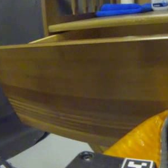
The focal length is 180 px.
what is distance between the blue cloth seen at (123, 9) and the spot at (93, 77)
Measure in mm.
About 349 mm apart.
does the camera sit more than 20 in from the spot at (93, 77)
No
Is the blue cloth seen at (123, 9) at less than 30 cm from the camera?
No
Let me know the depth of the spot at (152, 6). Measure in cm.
Roughly 46.6 cm.
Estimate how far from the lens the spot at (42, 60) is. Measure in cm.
It's 20.5 cm away.
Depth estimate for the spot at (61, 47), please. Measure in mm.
178 mm or so.
